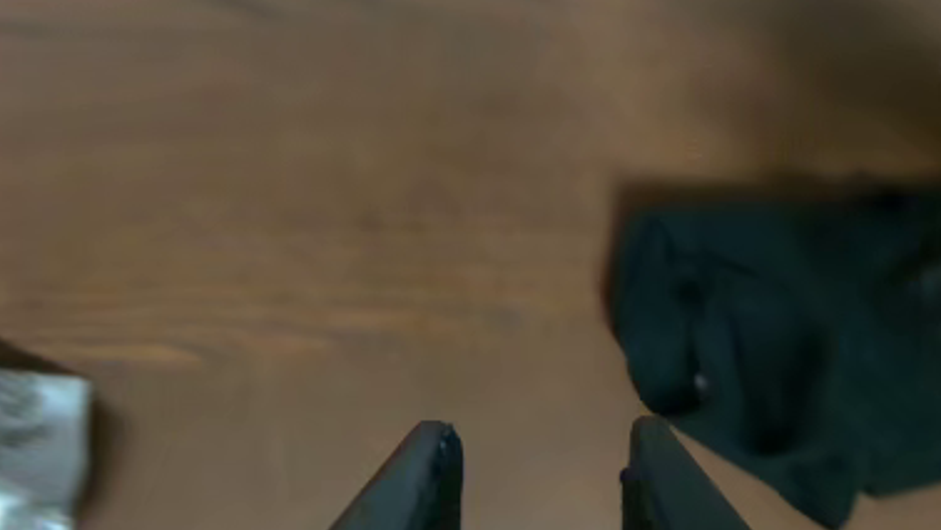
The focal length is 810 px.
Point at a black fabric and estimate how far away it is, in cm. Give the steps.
Position in the image: (795, 367)
Edge pixels: (812, 204), (922, 484)
Span in pixels = √((922 − 812)² + (484 − 204)²) = 301 px
Actual span ≈ 18.0 cm
Distance from the camera = focal length × actual span / span in pixels = 810 × 18.0 / 301 = 48.4 cm
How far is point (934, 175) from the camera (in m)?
0.56
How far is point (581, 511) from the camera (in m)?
0.45
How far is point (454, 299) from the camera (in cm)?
48.5
